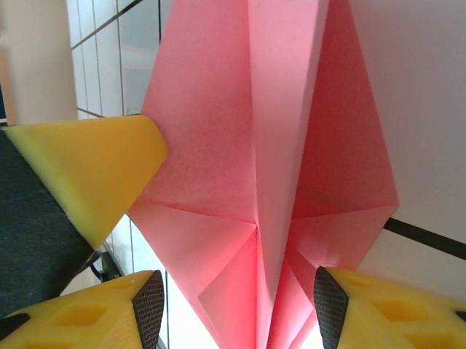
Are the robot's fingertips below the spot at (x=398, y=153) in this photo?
Yes.
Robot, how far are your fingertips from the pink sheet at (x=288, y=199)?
I'd put it at 0.034 metres.
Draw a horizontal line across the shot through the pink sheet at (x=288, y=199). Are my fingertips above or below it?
The fingertips appear below the pink sheet at (x=288, y=199) in the shot.
